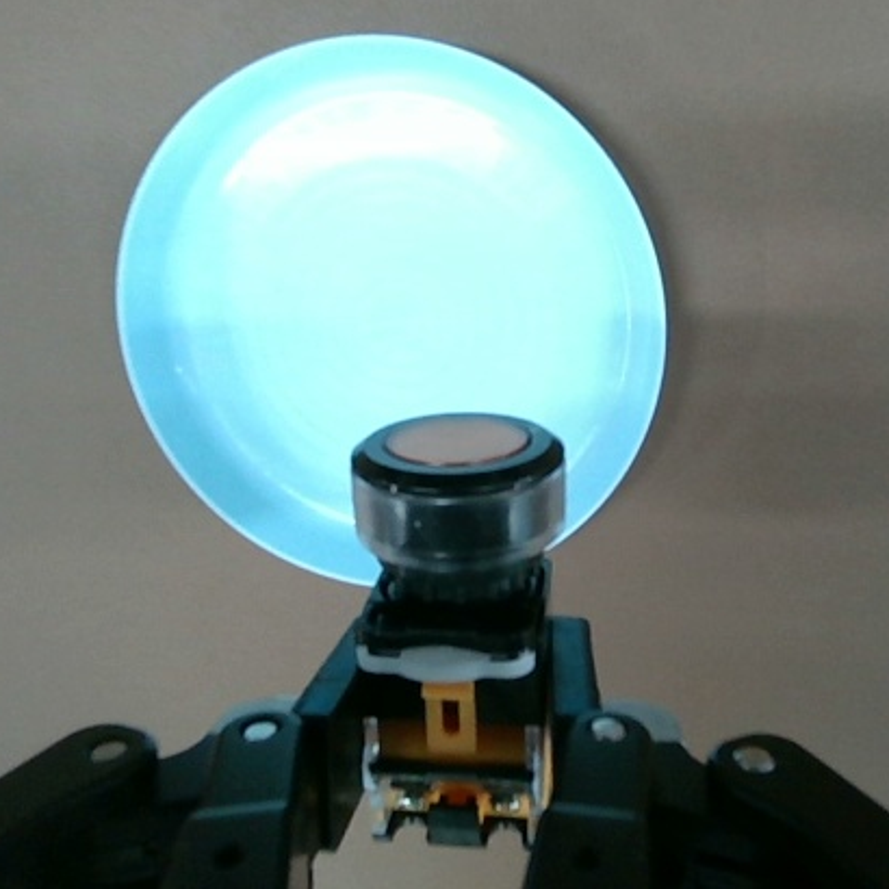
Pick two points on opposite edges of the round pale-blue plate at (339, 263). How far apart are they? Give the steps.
True size ≈ 18.3 cm
Edges: (123, 359), (653, 245)
Size in pixels = √((653 - 123)² + (359 - 245)²) = 542 px
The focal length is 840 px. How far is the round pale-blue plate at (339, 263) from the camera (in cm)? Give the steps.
Depth = focal length × true size / size in pixels = 840 × 18.3 / 542 = 28.4 cm
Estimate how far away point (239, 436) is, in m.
0.306
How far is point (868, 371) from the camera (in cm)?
27.7
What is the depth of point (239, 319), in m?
0.294
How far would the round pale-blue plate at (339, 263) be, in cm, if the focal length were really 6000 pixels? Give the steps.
Depth = focal length × true size / size in pixels = 6000 × 18.3 / 542 = 202.6 cm
